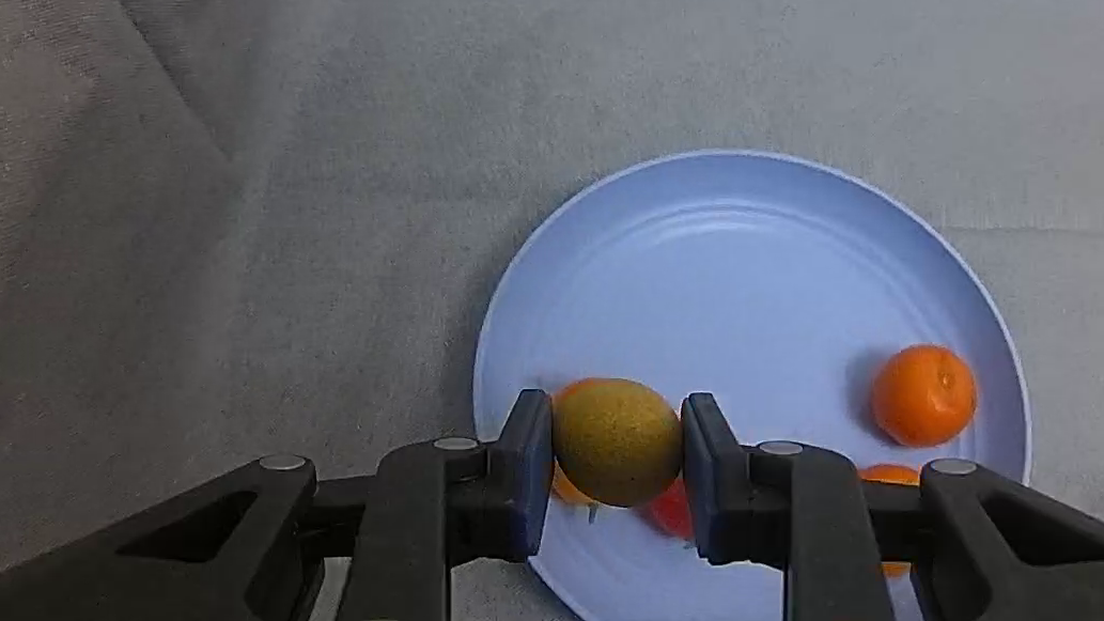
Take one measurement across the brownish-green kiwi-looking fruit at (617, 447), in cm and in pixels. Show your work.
Actual size ≈ 2.2 cm
Edge pixels: (617, 378), (617, 506)
Size in the image = 506 - 378 = 128 px
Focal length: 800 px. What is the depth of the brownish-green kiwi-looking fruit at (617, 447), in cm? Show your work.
Depth = focal length · actual size / size in the image = 800 · 2.2 / 128 = 13.8 cm
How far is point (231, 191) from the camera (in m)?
0.289
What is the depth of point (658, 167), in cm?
29.7
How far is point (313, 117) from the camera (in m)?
0.325
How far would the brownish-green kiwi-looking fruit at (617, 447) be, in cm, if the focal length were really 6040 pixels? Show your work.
Depth = focal length · actual size / size in the image = 6040 · 2.2 / 128 = 103.8 cm
